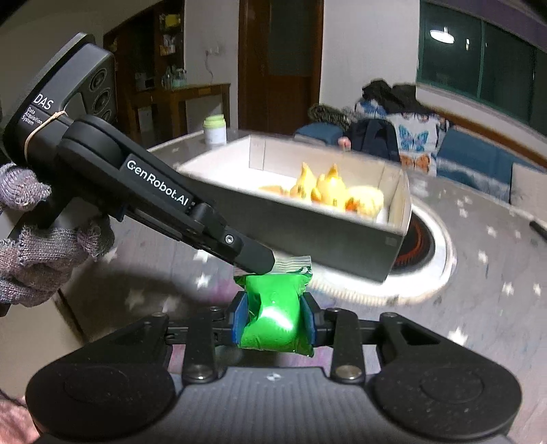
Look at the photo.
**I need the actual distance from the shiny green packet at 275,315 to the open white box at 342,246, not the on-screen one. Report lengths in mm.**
Approx. 159mm.

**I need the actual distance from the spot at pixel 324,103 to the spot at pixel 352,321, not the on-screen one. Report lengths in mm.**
Approx. 2244mm.

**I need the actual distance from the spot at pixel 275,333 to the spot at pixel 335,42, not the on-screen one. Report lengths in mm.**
Approx. 2264mm.

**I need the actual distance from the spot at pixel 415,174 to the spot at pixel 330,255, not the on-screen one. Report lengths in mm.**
Approx. 435mm.

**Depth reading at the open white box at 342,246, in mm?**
Approx. 258mm.

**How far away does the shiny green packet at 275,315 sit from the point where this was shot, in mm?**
Approx. 118mm.

